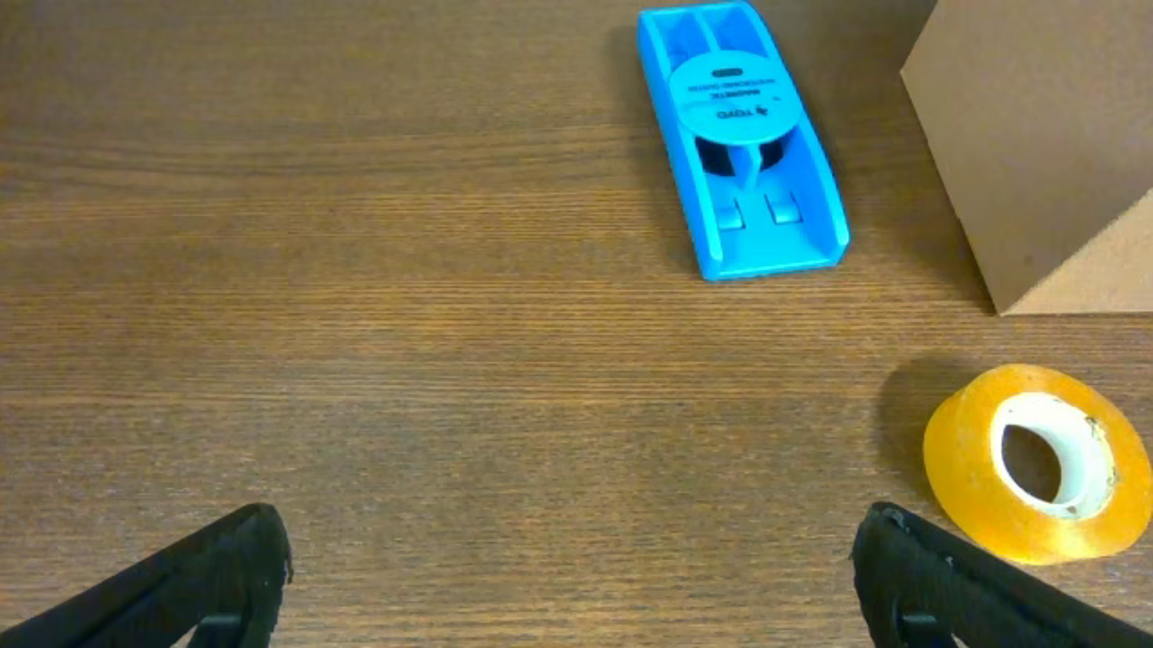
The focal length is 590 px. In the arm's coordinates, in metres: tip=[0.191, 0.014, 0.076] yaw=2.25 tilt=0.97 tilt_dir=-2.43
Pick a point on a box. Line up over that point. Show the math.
Box: at (1027, 72)
Where the gripper would land: (586, 586)
Offset right in the picture ≈ 0.149 m
Offset up in the picture ≈ 0.155 m
Picture right, in the arm's axes = (cos(yaw), sin(yaw)) = (cos(2.25), sin(2.25)) = (-0.628, 0.778)
Picture up, in the arm's axes = (-sin(yaw), cos(yaw)) = (-0.778, -0.628)
Move = offset right × picture right + offset up × picture up = 0.149 × (-0.628, 0.778) + 0.155 × (-0.778, -0.628) = (-0.214, 0.019) m
Goal = tip + move = (0.191, 0.014) + (-0.214, 0.019) = (-0.023, 0.033) m
Distance to move = √((-0.214)² + 0.019²) = 0.215 m
Lined up already (within 0.02 m)? 0.215 ≥ 0.02, so no
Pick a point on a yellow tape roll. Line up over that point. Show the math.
Yellow tape roll: at (1087, 524)
Where the gripper would land: (586, 586)
Offset right in the picture ≈ 0.138 m
Offset up in the picture ≈ 0.015 m
Picture right, in the arm's axes = (cos(yaw), sin(yaw)) = (cos(2.25), sin(2.25)) = (-0.628, 0.778)
Picture up, in the arm's axes = (-sin(yaw), cos(yaw)) = (-0.778, -0.628)
Move = offset right × picture right + offset up × picture up = 0.138 × (-0.628, 0.778) + 0.015 × (-0.778, -0.628) = (-0.098, 0.098) m
Goal = tip + move = (0.191, 0.014) + (-0.098, 0.098) = (0.093, 0.112) m
Distance to move = √((-0.098)² + 0.098²) = 0.139 m
Lined up already (within 0.02 m)? 0.139 ≥ 0.02, so no
